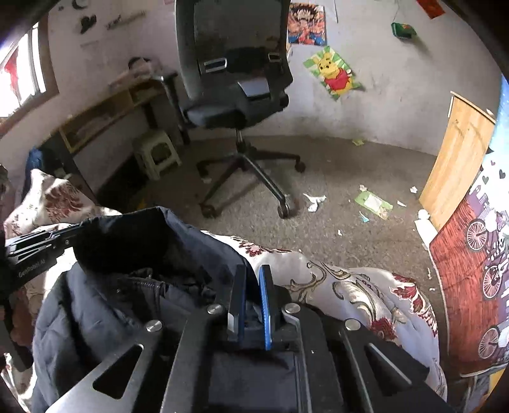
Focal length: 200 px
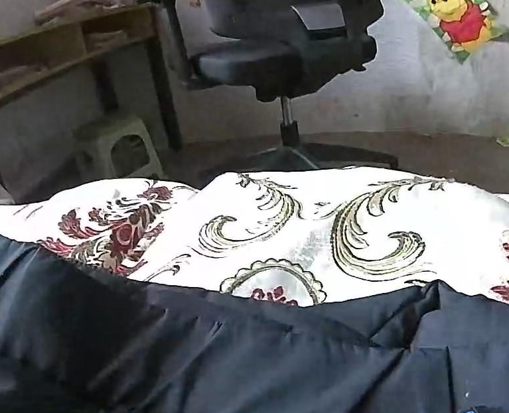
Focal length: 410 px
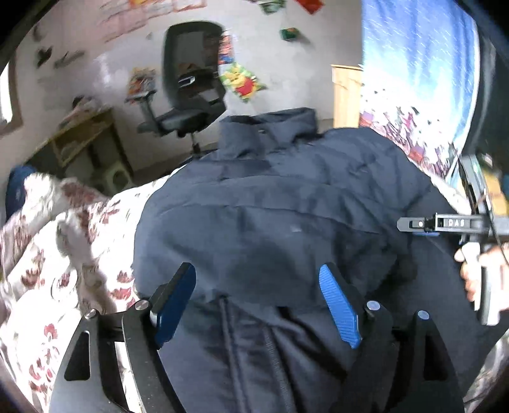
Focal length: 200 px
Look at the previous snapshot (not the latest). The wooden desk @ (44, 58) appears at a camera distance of 104.9 centimeters.
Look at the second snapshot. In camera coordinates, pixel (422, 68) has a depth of 151.9 centimeters.
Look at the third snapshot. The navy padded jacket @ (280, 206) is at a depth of 20.0 centimeters.
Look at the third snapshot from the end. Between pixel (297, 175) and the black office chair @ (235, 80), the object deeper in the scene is pixel (297, 175).
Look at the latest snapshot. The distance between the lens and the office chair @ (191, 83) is 76.3 centimeters.
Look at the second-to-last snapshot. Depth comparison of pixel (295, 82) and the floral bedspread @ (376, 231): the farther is pixel (295, 82).
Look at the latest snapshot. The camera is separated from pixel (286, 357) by 13.0 centimeters.
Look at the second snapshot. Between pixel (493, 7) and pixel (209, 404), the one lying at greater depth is pixel (493, 7).
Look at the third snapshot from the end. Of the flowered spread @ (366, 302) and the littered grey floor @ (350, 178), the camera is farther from the littered grey floor.
